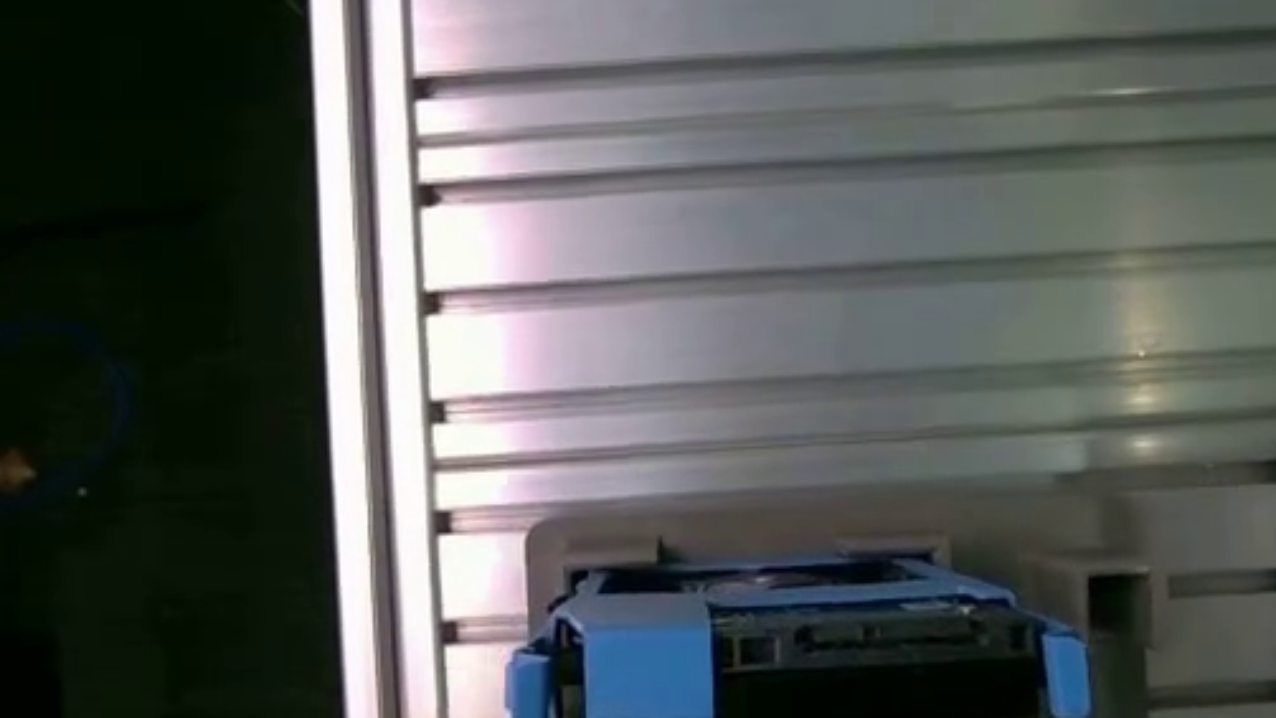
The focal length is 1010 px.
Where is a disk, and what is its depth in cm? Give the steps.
Position in the image: (797, 660)
Opposite edges: (509, 661), (1085, 641)
Size in pixels = sqrt((1085 - 509)^2 + (661 - 641)^2) = 576 px
Actual size: about 11.4 cm
Distance = focal length * actual size / size in pixels = 1010 * 11.4 / 576 = 20.0 cm
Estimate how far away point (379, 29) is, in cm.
36.8
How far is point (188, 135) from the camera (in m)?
1.180
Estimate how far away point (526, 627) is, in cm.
36.0
